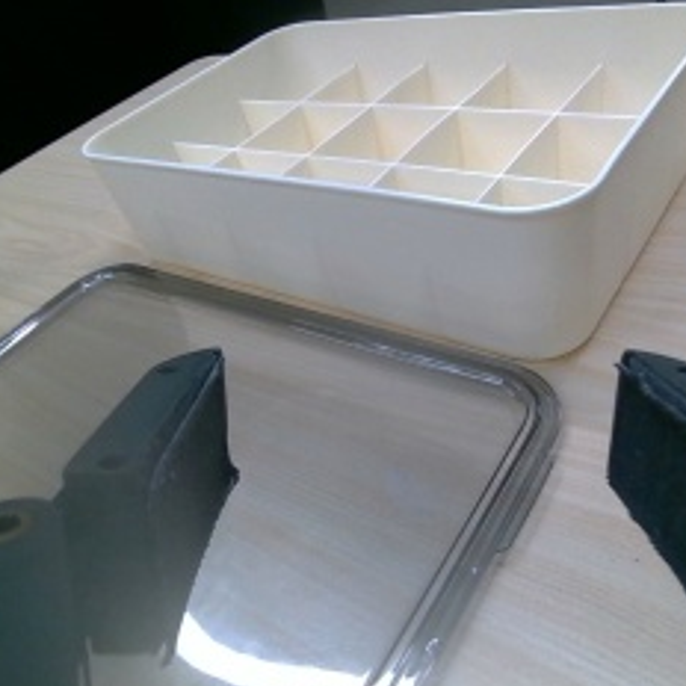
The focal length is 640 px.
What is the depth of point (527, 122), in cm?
32.5
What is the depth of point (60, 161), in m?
0.588
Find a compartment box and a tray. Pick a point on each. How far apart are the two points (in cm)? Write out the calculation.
Compartment box: pixel (412, 170), depth: about 30.6 cm
Tray: pixel (397, 430), depth: about 25.4 cm
Offset in the image plane: about 11.8 cm
Depth offset = 30.6 - 25.4 = 5.2 cm
Straight-line distance = sqrt(offset in the image plane^2 + depth offset^2) = sqrt(11.8^2 + 5.2^2) = 12.9 cm
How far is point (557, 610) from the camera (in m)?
0.188
